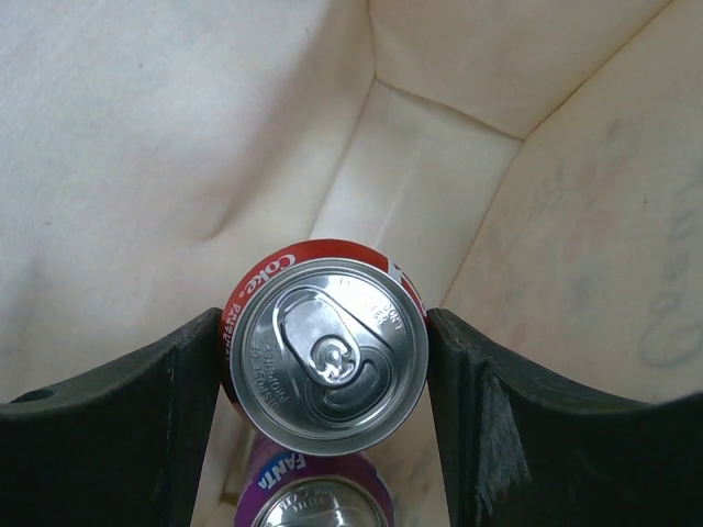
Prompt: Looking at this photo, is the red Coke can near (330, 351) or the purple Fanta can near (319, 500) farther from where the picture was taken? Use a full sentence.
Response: Between the red Coke can near (330, 351) and the purple Fanta can near (319, 500), the object deeper in the scene is the purple Fanta can.

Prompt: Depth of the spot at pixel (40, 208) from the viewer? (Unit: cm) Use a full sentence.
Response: Looking through the camera, the spot at pixel (40, 208) is about 12.4cm away.

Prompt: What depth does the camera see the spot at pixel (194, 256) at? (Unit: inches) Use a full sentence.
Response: The distance from the camera to the spot at pixel (194, 256) is 7.6in.

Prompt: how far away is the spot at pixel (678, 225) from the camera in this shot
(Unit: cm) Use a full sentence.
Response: Looking through the camera, the spot at pixel (678, 225) is about 11.0cm away.

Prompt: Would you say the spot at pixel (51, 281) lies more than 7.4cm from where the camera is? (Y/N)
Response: Y

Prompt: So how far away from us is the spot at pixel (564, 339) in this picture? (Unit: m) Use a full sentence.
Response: In this image, the depth of the spot at pixel (564, 339) is roughly 0.144m.

